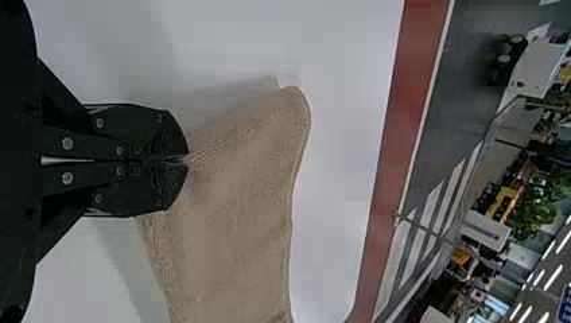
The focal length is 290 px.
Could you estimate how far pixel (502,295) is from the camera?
943.4 centimetres
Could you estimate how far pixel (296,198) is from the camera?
41.3 centimetres
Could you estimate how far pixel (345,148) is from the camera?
44.9 centimetres
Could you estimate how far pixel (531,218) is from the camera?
820.8 centimetres
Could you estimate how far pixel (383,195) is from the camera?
301.0 centimetres
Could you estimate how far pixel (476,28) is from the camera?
310.1 centimetres
